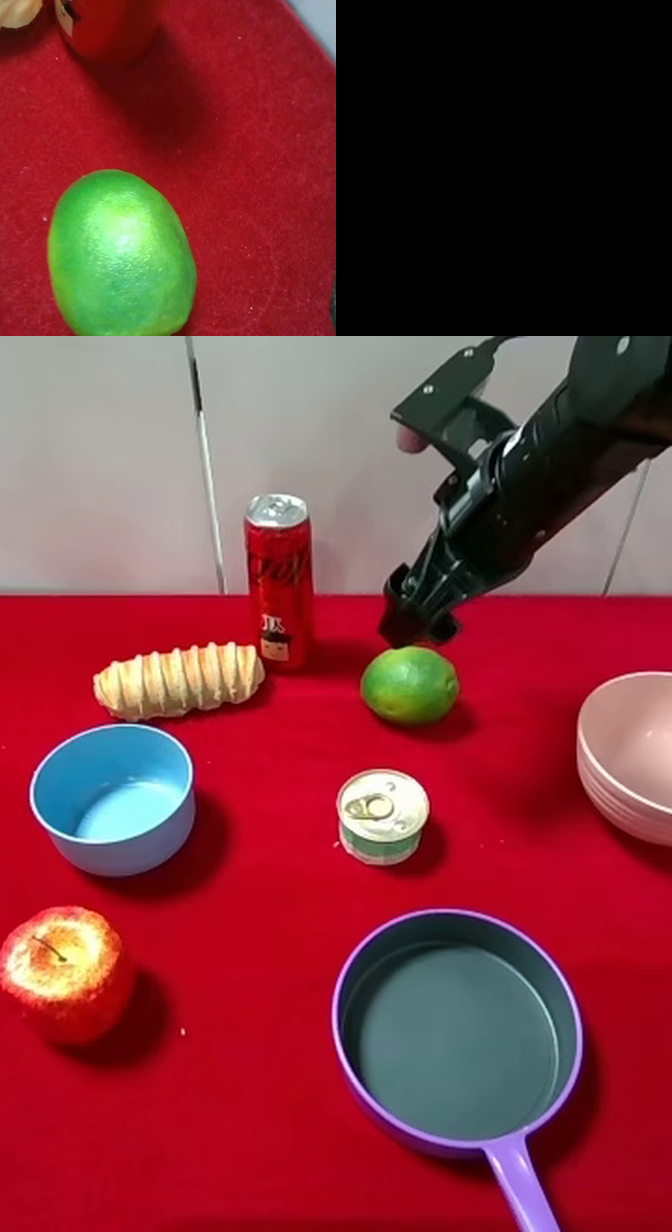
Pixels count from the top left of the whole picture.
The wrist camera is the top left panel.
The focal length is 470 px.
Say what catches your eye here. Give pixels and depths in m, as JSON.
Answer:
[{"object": "lime", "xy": [121, 259], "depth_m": 0.183}]

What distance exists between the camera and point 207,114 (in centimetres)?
27.5

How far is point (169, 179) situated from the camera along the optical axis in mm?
261

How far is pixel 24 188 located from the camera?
0.788 ft

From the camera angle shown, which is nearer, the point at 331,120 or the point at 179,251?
the point at 179,251

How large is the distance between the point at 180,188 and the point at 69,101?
0.08 m

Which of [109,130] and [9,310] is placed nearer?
[9,310]

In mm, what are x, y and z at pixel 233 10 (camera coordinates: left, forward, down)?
(-40, 294, -97)

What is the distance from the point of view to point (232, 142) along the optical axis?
0.27 metres

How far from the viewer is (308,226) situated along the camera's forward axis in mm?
274

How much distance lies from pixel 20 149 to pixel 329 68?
7.63 inches

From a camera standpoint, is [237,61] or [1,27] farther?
[237,61]

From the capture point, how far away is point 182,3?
0.29 meters

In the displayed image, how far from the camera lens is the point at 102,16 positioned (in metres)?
0.22

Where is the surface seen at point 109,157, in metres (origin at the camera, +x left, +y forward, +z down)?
(0.032, 0.255, -0.006)

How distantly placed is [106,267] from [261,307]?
0.366 feet

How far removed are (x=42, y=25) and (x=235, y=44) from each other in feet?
0.38

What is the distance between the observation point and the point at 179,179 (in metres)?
0.26
